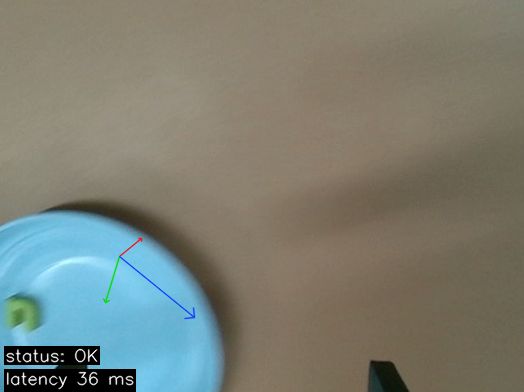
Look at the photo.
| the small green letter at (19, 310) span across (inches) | 1.0 |
